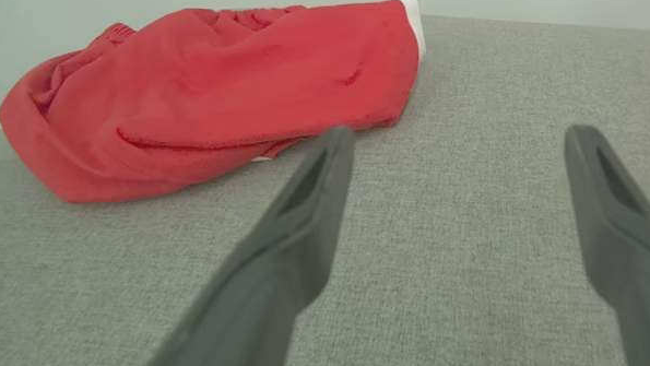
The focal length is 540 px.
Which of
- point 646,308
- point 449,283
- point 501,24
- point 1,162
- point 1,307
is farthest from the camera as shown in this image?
point 501,24

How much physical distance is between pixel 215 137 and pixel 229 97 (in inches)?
1.27

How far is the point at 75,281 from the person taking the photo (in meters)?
0.26

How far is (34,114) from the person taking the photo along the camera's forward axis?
11.98 inches

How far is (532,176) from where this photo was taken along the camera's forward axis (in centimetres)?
25.3

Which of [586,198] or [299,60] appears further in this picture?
[299,60]

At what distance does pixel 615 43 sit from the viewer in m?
0.36

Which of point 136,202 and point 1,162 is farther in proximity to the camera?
point 1,162

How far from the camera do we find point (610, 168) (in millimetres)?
87

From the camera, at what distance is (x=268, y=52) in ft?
1.05

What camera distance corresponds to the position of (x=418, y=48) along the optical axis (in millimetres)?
310

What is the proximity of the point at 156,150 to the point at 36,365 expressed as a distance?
0.10m

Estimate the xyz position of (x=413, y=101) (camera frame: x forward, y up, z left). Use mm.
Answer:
(319, 50, -54)

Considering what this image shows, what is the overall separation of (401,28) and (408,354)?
18.6 cm

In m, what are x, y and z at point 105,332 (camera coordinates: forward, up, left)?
(0.236, -0.058, 0.083)

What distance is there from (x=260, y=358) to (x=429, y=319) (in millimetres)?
145

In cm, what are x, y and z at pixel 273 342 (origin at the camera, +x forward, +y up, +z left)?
(8.0, -2.2, 0.7)

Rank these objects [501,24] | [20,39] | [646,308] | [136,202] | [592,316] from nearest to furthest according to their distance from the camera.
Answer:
[646,308] < [592,316] < [136,202] < [501,24] < [20,39]

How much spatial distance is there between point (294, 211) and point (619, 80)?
0.30 m

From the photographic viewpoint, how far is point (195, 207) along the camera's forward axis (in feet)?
0.92

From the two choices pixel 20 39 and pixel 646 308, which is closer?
pixel 646 308

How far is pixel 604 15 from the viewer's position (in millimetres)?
539

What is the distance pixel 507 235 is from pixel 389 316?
2.50 inches
